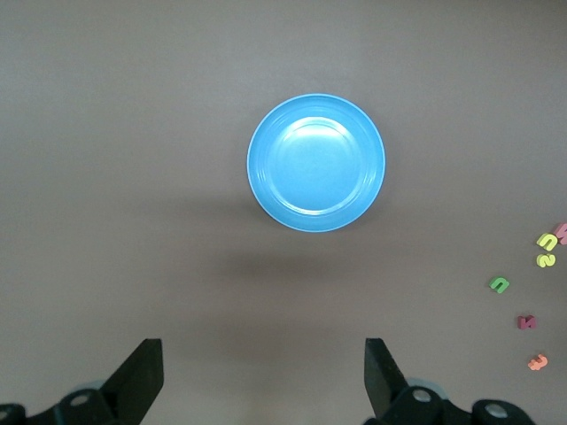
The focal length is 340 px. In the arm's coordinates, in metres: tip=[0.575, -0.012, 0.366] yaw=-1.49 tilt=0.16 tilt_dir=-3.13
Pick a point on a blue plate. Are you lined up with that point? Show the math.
Blue plate: pixel (317, 158)
Spot straight below the gripper: (281, 198)
Offset right in the picture ≈ 0.054 m
Offset up in the picture ≈ 0.058 m
Picture right, in the arm's axes = (cos(yaw), sin(yaw)) = (cos(-1.49), sin(-1.49)) = (0.081, -0.997)
Picture up, in the arm's axes = (-sin(yaw), cos(yaw)) = (0.997, 0.081)
Move = offset right · picture right + offset up · picture up = 0.054 · (0.081, -0.997) + 0.058 · (0.997, 0.081) = (0.062, -0.049) m
Target = tip + move = (0.575, -0.012) + (0.062, -0.049) = (0.637, -0.061) m
Length of the move = √(0.062² + (-0.049)²) = 0.079 m
Lined up (within 0.02 m)? 0.079 ≥ 0.02, so no
